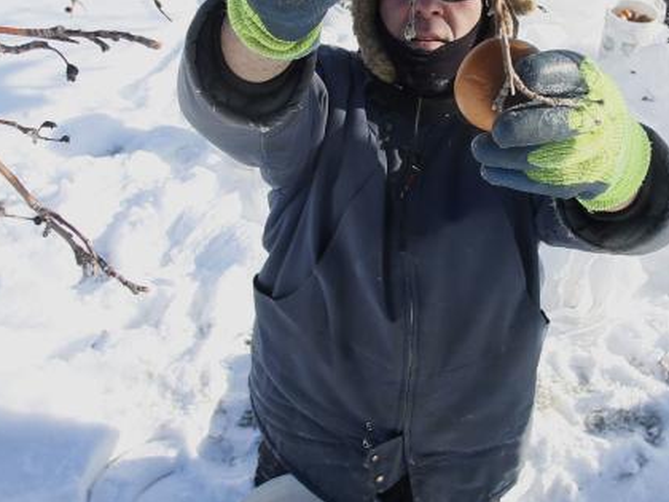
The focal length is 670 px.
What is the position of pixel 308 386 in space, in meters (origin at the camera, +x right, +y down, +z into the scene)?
(-0.06, 0.36, 1.90)

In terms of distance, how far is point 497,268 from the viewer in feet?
5.67

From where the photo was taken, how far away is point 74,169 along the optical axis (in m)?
3.67

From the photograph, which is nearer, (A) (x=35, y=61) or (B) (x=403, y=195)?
(B) (x=403, y=195)

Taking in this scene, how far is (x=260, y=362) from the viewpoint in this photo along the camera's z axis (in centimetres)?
206

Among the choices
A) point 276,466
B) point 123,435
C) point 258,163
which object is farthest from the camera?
point 123,435

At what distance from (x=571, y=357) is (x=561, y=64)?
1.89 m

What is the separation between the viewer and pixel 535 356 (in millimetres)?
1867

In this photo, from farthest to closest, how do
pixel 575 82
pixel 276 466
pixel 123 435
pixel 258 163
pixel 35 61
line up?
1. pixel 35 61
2. pixel 123 435
3. pixel 276 466
4. pixel 258 163
5. pixel 575 82

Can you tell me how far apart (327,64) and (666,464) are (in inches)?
79.0

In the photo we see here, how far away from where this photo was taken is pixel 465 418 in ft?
6.13

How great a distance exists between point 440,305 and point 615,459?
52.9 inches

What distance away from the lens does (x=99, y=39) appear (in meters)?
0.96

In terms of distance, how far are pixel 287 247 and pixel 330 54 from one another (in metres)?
0.57

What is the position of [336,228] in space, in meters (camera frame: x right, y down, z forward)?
(0.02, -0.06, 1.76)

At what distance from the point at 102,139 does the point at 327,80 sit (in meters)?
2.44

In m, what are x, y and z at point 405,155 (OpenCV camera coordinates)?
(0.20, -0.26, 1.78)

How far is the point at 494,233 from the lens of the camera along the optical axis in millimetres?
1719

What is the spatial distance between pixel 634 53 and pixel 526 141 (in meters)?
3.42

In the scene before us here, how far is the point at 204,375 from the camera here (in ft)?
9.41

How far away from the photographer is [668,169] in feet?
4.91

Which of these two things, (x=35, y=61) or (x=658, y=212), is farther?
(x=35, y=61)

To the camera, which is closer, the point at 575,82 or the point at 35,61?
the point at 575,82
